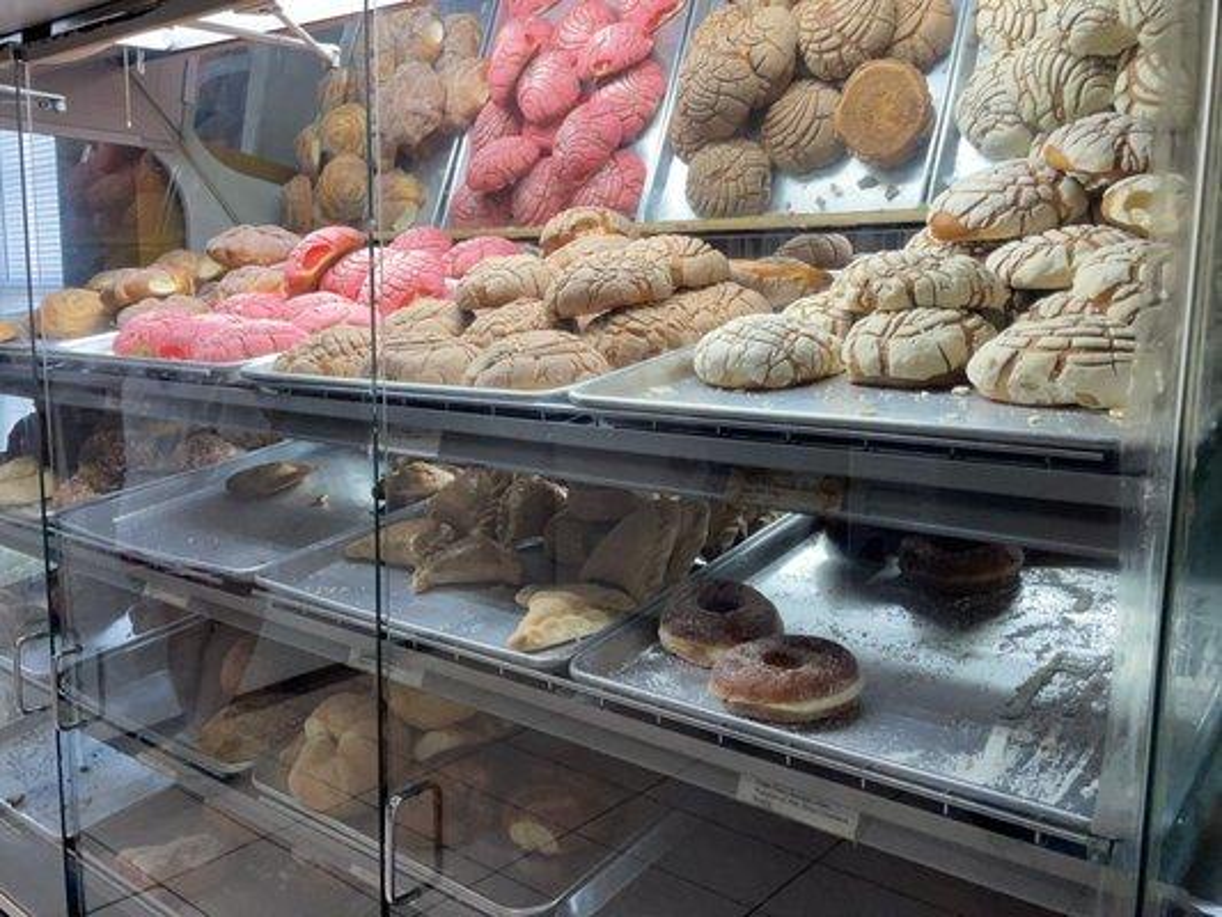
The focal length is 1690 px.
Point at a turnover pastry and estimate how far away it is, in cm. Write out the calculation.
Pixel: (565, 613)
Edges: (510, 636), (629, 597)
Apparent span = √((629 − 510)² + (636 − 597)²) = 125 px
Actual span ≈ 11.2 cm
Distance = focal length × actual span / apparent span = 1690 × 11.2 / 125 = 151.4 cm
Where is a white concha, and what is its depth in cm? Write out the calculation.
Pixel: (1058, 363)
Edges: (968, 367), (1131, 358)
Apparent span = √((1131 − 968)² + (367 − 358)²) = 163 px
Actual span ≈ 11.4 cm
Distance = focal length × actual span / apparent span = 1690 × 11.4 / 163 = 118.2 cm
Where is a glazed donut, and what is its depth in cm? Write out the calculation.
Pixel: (787, 679)
Edges: (709, 679), (860, 682)
Apparent span = √((860 − 709)² + (682 − 679)²) = 151 px
Actual span ≈ 11.6 cm
Distance = focal length × actual span / apparent span = 1690 × 11.6 / 151 = 129.8 cm
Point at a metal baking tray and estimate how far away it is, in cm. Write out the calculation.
Pixel: (842, 409)
Edges: (576, 386), (1117, 432)
Apparent span = √((1117 − 576)² + (432 − 386)²) = 543 px
Actual span ≈ 40.0 cm
Distance = focal length × actual span / apparent span = 1690 × 40.0 / 543 = 124.5 cm
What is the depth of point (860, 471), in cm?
120.8
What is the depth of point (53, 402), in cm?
201.5
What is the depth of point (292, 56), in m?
1.718
